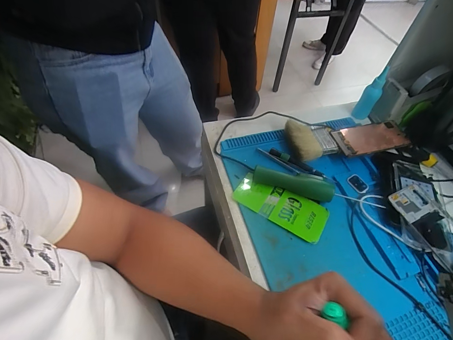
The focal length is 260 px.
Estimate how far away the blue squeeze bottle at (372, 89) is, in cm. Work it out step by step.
Edge pixels: (388, 65), (355, 119)
Actual size ≈ 13.6 cm
Size in the image = √((388 − 355)² + (119 − 65)²) = 63 px
Distance from the camera = focal length × actual size / size in the image = 260 × 13.6 / 63 = 56.1 cm
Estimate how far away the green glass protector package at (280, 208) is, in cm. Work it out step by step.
Edge pixels: (239, 182), (323, 229)
Actual size ≈ 16.0 cm
Size in the image = √((323 − 239)² + (229 − 182)²) = 96 px
Distance from the camera = focal length × actual size / size in the image = 260 × 16.0 / 96 = 43.3 cm
